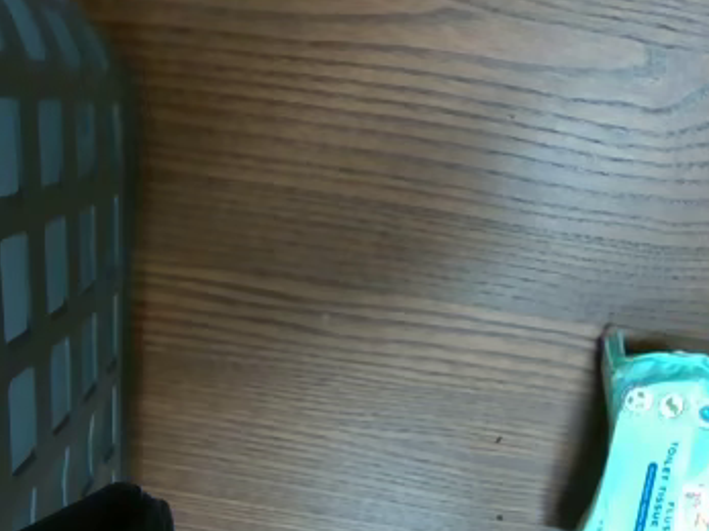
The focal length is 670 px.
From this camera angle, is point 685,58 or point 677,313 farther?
point 677,313

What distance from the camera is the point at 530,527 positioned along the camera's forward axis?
1.029 feet

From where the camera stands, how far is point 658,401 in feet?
0.855

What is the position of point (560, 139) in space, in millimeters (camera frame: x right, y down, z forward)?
(87, -53, 271)

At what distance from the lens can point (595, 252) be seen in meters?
0.280

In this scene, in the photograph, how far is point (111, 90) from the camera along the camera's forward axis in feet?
0.832

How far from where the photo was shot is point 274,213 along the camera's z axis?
0.294 meters

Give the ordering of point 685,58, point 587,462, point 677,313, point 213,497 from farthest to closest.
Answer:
1. point 213,497
2. point 587,462
3. point 677,313
4. point 685,58

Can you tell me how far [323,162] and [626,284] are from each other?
14.2cm

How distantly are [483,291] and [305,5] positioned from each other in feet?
0.452

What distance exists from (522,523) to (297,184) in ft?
0.635

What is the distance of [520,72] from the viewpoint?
10.53 inches

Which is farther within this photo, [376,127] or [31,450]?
[376,127]

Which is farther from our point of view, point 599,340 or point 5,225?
point 599,340

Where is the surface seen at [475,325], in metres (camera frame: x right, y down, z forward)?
(0.055, 0.027, 0.294)

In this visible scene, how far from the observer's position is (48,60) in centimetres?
19.6

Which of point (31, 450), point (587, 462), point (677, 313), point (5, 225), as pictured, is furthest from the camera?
point (587, 462)

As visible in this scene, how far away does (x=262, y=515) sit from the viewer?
12.94 inches

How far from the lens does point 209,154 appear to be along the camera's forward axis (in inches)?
11.47

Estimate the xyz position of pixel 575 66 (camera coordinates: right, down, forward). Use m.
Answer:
(0.090, -0.082, 0.264)

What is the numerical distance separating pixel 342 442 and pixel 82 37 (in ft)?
0.635

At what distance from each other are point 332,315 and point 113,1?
152mm

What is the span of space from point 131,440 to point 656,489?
23.9cm
